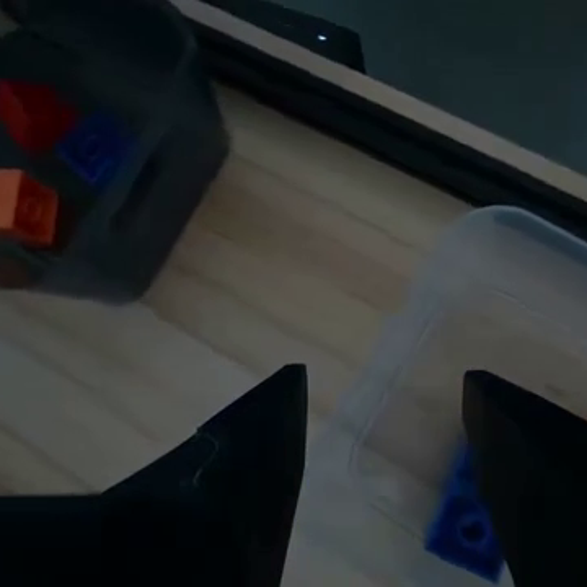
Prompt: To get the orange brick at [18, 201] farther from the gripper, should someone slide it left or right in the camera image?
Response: left

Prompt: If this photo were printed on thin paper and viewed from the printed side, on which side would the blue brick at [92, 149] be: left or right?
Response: left

